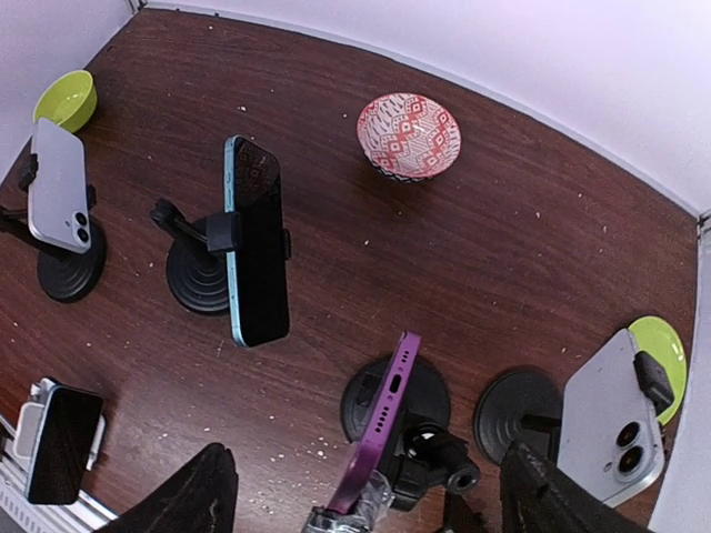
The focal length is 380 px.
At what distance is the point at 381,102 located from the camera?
0.416m

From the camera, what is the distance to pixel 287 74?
0.486m

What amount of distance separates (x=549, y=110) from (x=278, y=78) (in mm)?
410

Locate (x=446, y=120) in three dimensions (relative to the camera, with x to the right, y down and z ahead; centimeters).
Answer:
(10.1, -16.9, 41.7)

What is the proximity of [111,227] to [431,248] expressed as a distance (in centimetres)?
39.5

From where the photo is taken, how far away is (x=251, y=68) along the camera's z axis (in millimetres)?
487

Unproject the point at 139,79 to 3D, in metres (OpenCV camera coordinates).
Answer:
(-0.349, -0.290, 0.474)

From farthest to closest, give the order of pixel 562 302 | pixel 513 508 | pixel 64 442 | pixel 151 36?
1. pixel 151 36
2. pixel 562 302
3. pixel 64 442
4. pixel 513 508

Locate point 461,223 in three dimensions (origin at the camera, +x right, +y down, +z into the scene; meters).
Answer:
(0.119, -0.047, 0.433)

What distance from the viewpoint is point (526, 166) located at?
467 mm

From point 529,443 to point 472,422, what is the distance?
0.226 ft

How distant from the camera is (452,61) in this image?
1.646ft

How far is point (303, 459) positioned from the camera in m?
0.344

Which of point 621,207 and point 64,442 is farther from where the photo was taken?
point 621,207

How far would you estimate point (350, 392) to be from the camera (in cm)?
35.9

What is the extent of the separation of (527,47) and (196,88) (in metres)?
0.470

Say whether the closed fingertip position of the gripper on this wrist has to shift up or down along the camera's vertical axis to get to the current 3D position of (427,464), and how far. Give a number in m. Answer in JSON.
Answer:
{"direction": "down", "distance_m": 0.043}

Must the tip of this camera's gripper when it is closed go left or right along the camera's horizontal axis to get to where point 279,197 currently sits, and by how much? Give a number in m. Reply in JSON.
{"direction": "left", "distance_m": 0.067}

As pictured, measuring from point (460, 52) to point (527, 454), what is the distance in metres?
0.546

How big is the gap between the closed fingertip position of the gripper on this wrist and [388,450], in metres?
0.056

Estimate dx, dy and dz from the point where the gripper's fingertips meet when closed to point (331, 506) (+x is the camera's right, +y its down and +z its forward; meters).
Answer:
(-0.013, 0.036, 0.028)

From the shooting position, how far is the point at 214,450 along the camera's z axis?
8.5 centimetres

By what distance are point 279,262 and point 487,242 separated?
256 mm

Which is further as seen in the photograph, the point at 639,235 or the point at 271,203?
the point at 639,235

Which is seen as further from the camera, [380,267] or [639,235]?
[639,235]

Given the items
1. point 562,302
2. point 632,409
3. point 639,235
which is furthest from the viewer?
point 639,235

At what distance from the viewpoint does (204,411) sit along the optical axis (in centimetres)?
35.1
